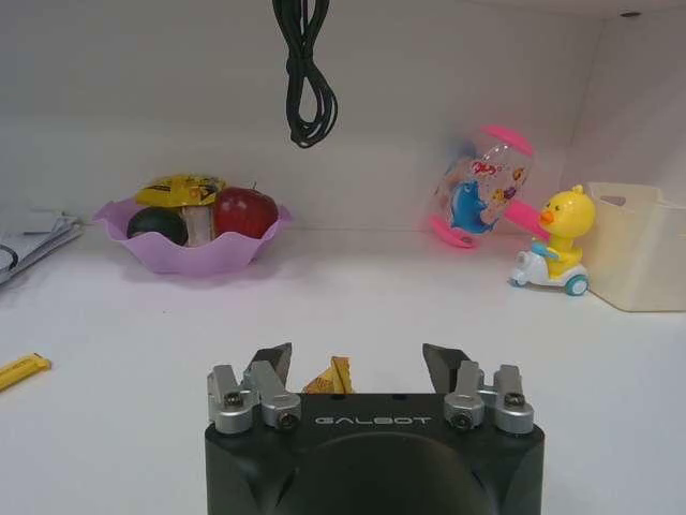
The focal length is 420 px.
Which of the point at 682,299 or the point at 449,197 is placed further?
the point at 449,197

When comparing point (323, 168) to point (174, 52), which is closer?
point (174, 52)

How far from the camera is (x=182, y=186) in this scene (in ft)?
1.649

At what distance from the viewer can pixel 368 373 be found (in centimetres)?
32.6

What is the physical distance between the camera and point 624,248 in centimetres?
45.3

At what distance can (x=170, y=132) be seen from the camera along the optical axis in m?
0.562

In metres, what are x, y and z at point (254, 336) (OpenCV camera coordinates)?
(-0.071, 0.065, 0.362)

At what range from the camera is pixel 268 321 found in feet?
1.263

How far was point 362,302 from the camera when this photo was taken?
43.5 cm

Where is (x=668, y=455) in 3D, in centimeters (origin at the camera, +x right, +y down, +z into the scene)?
(21.4, 12.6, 26.9)

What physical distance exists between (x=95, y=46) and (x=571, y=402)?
63.3cm

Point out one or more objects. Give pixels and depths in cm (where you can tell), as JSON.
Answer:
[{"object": "cream bin", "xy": [641, 247], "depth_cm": 43.6}, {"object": "packet", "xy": [327, 378]}, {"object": "yellow duck toy", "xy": [557, 241], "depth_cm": 48.4}, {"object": "black cable", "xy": [306, 75]}]

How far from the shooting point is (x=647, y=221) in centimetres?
42.8

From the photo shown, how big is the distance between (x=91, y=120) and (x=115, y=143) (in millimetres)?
38

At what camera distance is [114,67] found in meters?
0.523

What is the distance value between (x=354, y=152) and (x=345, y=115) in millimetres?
54

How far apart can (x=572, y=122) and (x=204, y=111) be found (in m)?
0.552

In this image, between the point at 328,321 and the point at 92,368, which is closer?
the point at 92,368
